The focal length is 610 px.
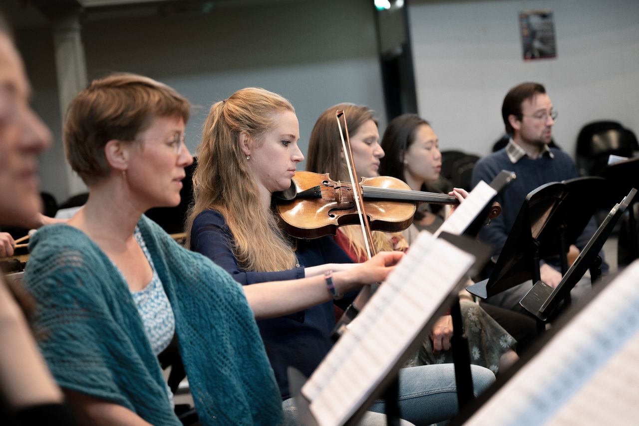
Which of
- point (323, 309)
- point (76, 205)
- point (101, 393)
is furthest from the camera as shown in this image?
point (76, 205)

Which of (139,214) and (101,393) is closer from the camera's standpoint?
(101,393)

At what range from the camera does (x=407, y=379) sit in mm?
1601

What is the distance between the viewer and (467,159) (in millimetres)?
5242

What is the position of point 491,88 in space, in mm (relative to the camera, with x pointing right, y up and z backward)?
(1789, 1296, -6383)

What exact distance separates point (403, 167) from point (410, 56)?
3.69m

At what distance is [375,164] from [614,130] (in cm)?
475

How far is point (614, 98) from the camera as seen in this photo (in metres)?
6.62

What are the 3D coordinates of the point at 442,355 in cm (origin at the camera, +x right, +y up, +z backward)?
(41, -47, -202)

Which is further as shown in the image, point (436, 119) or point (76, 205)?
point (436, 119)

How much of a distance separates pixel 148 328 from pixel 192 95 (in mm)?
5635

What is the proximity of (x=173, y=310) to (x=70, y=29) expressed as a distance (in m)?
5.15

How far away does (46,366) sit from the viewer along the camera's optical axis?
0.95m

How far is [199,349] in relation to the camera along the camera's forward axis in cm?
124

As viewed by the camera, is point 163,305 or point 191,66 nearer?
point 163,305

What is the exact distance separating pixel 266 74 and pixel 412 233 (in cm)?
446

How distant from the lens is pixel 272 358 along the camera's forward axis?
1.53 m

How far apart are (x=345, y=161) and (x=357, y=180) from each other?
0.91ft

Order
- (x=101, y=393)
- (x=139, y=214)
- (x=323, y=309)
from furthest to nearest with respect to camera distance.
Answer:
(x=323, y=309) > (x=139, y=214) > (x=101, y=393)

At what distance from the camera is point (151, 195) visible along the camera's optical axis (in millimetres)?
1139

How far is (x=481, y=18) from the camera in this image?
6.36 m

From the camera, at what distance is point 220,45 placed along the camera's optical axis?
6.49m

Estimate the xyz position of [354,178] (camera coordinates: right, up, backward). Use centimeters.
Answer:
(10, 10, -177)
